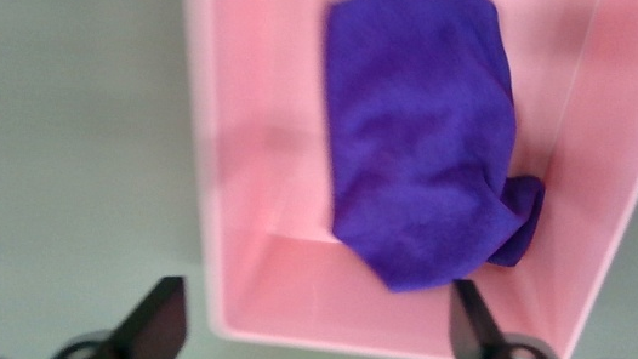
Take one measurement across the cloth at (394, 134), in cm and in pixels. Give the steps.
Actual size ~ 13.7 cm
Endpoints: (330, 152), (512, 104)
Size in the image = sqrt((512 - 330)**2 + (152 - 104)**2) = 188 px
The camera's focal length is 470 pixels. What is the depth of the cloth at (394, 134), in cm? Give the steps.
Distance = focal length * actual size / size in the image = 470 * 13.7 / 188 = 34.2 cm
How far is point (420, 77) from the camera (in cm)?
32.4
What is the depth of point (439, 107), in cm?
33.1
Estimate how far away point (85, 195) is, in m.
0.402
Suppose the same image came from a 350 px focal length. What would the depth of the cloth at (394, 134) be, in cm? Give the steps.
Distance = focal length * actual size / size in the image = 350 * 13.7 / 188 = 25.5 cm
